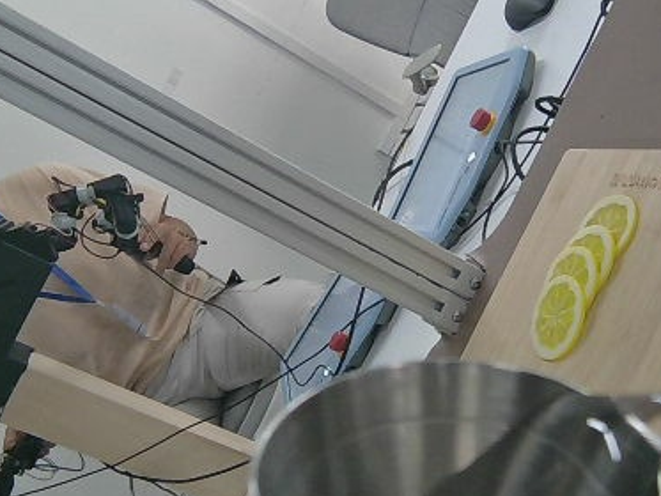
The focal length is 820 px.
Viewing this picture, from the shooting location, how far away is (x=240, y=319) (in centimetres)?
160.6

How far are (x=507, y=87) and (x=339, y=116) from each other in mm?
1651

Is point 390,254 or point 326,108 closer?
point 390,254

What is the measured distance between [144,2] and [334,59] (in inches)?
23.69

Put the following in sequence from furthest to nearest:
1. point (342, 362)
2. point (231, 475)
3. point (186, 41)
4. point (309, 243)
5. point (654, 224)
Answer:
1. point (186, 41)
2. point (231, 475)
3. point (342, 362)
4. point (309, 243)
5. point (654, 224)

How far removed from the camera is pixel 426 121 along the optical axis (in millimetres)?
1379

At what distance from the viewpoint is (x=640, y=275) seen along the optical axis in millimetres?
510

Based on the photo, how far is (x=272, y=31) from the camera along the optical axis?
2597 mm

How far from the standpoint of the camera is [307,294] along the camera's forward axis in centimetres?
151.0

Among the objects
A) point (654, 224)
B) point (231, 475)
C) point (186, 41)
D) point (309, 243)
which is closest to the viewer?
point (654, 224)

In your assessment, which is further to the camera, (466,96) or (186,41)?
(186,41)

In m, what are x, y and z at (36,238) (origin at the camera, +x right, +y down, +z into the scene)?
(-0.435, -0.014, 1.247)

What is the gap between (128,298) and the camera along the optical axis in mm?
1744

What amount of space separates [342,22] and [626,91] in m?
1.587

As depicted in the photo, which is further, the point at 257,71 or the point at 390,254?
the point at 257,71

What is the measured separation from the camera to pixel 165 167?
64.4 cm

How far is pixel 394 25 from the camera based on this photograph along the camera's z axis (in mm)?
2210

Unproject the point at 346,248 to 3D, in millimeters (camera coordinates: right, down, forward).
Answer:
(13, 1, 685)

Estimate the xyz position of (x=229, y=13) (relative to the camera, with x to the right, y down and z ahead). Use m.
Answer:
(-0.309, -0.722, 2.562)

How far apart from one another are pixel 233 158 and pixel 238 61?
2018 mm

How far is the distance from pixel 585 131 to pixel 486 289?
158 millimetres

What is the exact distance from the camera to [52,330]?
1709mm

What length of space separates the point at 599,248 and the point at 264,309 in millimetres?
1064
